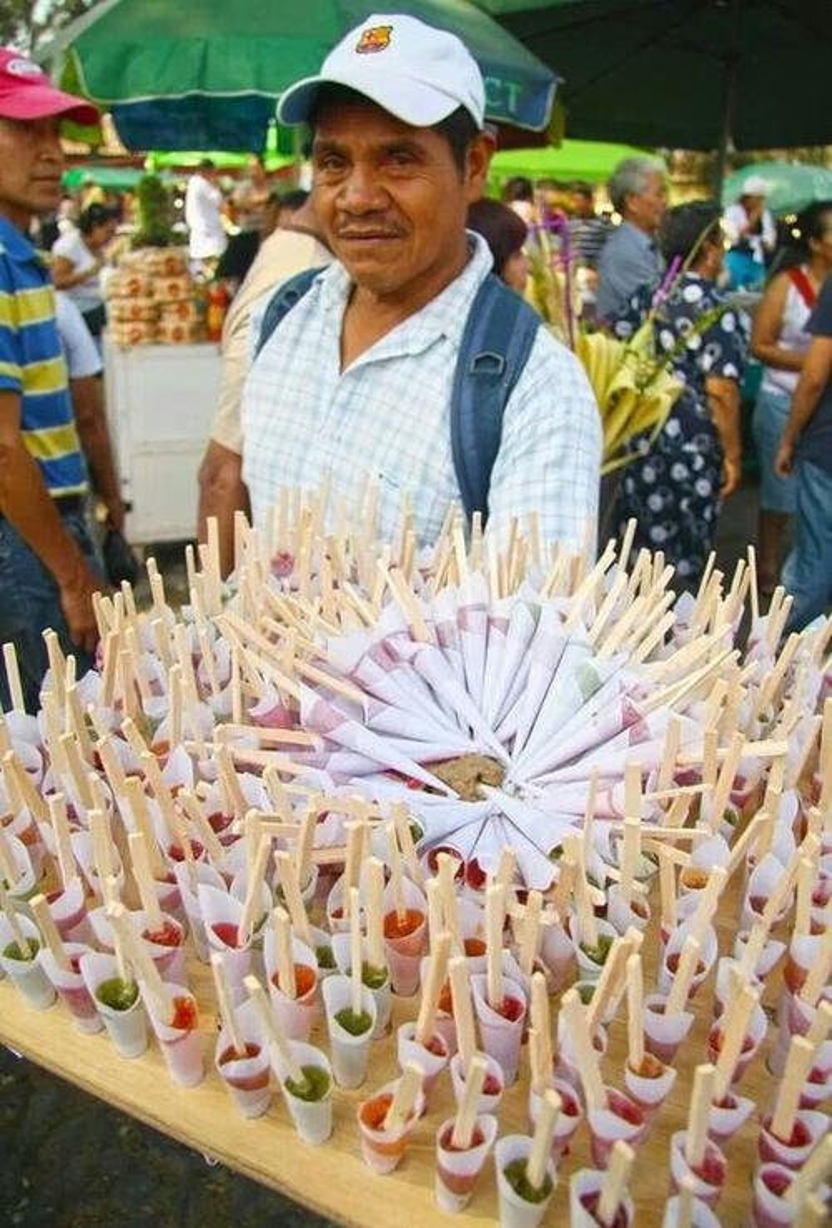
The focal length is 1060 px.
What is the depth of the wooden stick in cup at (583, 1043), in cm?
70.3
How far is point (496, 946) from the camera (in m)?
0.766
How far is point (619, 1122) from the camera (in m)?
0.736
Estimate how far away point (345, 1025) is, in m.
0.813
